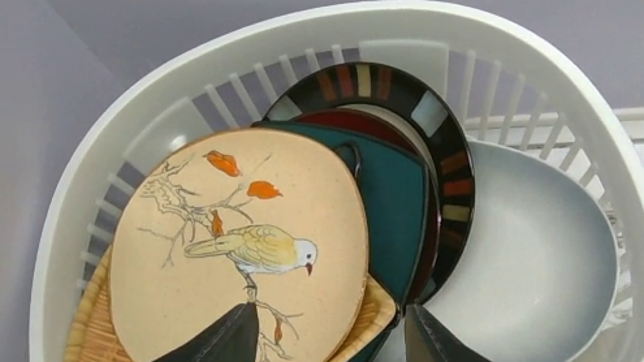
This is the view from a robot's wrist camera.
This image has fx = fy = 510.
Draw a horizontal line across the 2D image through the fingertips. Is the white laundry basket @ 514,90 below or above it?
The white laundry basket @ 514,90 appears above the fingertips in the 2D image.
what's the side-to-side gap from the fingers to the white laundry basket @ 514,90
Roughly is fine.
Looks like 0.13 m to the right.
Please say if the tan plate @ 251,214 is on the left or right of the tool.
Left, judging by the image.
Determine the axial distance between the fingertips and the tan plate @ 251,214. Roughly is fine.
Approximately 0.19 m.
